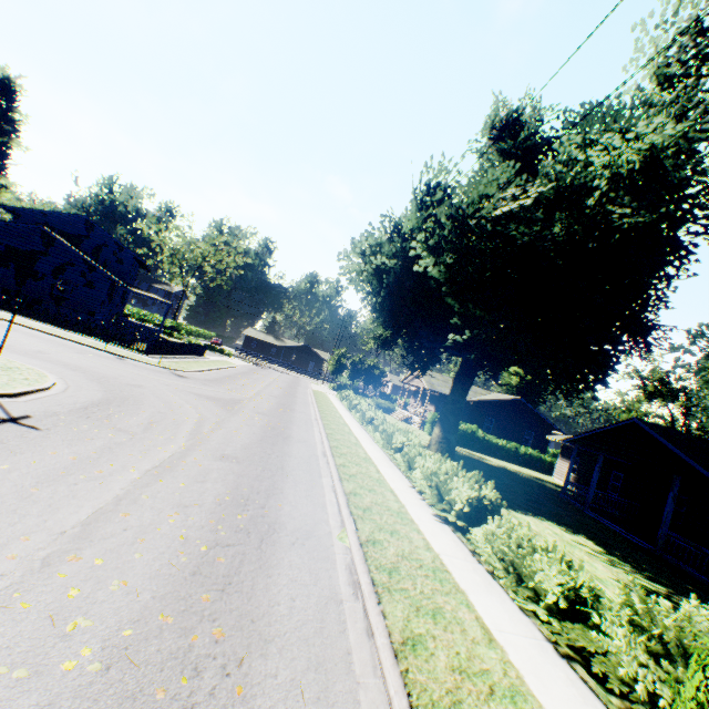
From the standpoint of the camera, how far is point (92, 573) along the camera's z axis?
4293mm

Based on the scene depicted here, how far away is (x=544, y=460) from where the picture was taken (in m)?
35.2

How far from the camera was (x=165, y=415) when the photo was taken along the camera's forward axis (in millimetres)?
11805

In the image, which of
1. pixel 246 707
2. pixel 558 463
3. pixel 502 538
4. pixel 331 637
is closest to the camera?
pixel 246 707

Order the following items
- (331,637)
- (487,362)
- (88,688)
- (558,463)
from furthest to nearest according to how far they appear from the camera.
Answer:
1. (558,463)
2. (487,362)
3. (331,637)
4. (88,688)

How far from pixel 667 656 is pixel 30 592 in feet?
27.2

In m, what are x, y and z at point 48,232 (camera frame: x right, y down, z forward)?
(-23.91, -9.56, 27.67)

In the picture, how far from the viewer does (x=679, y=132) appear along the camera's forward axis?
1231 cm

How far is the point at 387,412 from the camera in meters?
45.1

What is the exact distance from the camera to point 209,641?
3.90m

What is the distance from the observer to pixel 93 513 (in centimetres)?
544

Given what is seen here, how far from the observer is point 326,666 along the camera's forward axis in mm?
4102

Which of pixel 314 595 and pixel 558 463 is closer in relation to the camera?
pixel 314 595

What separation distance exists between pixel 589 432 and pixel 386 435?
1305cm

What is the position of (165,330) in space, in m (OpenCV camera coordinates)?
(-29.17, -3.68, 54.75)

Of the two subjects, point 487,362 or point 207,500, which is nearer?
point 207,500

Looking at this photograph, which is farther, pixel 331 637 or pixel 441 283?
pixel 441 283

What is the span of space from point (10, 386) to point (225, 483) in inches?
266

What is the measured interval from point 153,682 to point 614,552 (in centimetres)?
1639

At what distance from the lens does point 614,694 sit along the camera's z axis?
529cm

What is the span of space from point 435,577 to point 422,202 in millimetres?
14311

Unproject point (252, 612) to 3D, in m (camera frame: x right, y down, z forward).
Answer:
(-1.31, 3.30, 4.54)

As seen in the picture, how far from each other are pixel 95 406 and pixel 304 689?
10.0m
